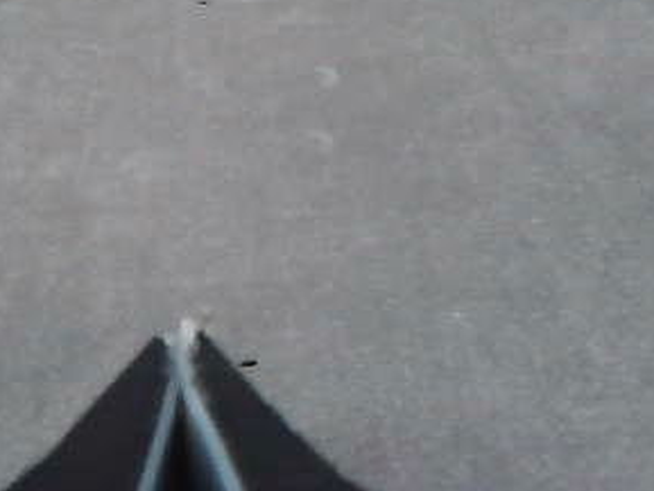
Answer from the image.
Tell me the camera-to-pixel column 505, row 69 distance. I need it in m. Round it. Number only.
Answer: 0.45
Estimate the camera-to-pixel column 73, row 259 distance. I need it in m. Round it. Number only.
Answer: 0.33
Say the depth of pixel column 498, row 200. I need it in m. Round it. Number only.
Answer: 0.37
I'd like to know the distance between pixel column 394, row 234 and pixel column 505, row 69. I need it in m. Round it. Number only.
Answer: 0.13
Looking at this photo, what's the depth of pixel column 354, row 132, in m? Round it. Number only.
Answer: 0.40
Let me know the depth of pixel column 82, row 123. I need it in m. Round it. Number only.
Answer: 0.39
